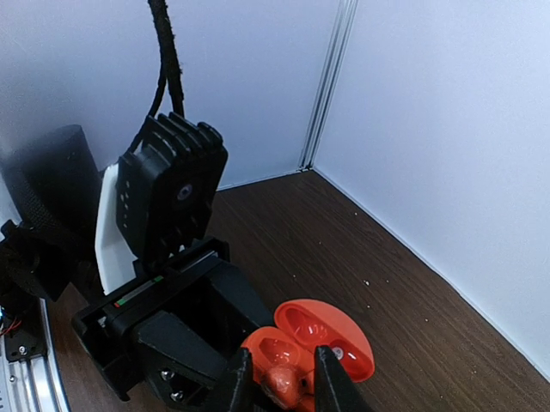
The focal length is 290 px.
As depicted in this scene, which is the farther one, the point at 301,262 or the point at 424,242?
the point at 424,242

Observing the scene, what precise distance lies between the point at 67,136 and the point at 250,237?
1.425 feet

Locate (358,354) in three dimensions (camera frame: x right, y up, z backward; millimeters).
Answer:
(31, -58, -101)

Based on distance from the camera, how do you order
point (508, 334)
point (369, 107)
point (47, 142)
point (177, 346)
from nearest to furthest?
point (177, 346)
point (47, 142)
point (508, 334)
point (369, 107)

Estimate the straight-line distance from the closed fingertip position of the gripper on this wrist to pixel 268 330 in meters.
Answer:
0.020

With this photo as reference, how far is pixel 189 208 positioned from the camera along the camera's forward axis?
0.351 feet

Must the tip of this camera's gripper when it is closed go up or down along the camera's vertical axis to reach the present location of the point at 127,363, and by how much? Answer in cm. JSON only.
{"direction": "down", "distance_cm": 2.3}

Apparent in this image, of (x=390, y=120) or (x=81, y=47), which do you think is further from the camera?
(x=390, y=120)

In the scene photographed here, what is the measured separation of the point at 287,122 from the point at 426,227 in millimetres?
440

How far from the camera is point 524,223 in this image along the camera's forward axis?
1.390 ft

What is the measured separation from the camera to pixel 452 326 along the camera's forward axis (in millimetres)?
461

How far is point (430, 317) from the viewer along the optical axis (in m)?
0.474

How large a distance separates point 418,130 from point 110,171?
624mm

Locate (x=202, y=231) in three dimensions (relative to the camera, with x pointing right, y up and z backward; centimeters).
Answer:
(-3.3, -1.2, -12.4)

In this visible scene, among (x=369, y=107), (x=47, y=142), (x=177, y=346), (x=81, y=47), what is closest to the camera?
(x=177, y=346)

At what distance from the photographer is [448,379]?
0.368 metres

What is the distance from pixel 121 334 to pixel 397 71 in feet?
2.238

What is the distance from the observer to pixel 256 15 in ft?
1.688

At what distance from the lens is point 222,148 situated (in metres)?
0.103

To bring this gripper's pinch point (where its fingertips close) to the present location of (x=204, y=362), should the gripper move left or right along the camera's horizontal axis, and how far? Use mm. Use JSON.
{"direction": "left", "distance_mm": 31}

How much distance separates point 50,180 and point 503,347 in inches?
28.87

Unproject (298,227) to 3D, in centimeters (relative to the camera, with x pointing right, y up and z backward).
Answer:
(4.1, -5.0, -61.0)

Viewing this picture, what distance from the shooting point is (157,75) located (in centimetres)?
47.4

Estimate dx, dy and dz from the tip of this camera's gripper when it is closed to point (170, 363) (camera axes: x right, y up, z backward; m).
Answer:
(-0.046, -0.010, -0.009)

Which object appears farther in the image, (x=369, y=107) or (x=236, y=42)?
(x=369, y=107)

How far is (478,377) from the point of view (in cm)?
37.2

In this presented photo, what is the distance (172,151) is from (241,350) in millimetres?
67
